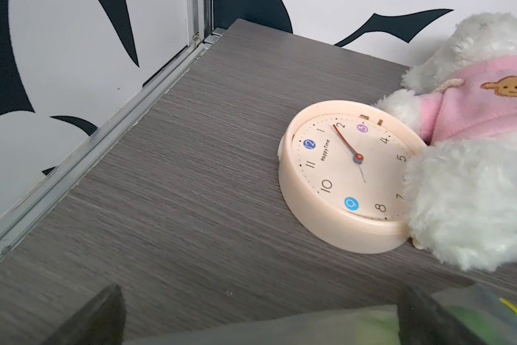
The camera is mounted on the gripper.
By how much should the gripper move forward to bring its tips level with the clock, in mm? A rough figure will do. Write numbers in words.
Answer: one hundred nine millimetres
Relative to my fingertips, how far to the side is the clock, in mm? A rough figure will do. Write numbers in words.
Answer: right by sixty-six millimetres
